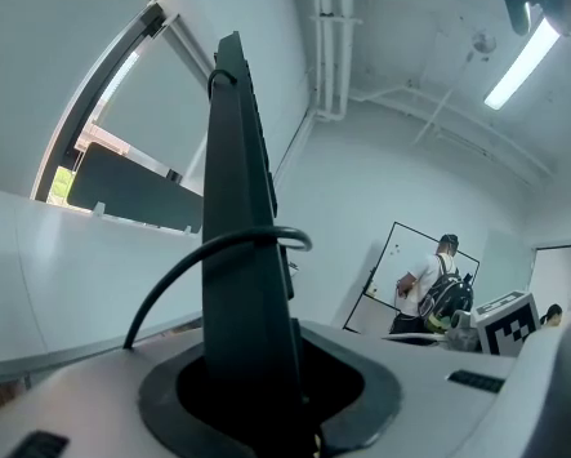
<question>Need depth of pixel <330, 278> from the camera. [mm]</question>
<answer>2406</answer>
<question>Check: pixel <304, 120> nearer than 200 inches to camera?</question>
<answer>yes</answer>
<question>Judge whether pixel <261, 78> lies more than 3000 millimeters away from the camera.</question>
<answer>no</answer>
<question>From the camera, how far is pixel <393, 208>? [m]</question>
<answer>2.376</answer>
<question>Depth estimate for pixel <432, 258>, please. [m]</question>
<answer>1.420</answer>
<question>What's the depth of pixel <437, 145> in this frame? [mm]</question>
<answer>2358</answer>
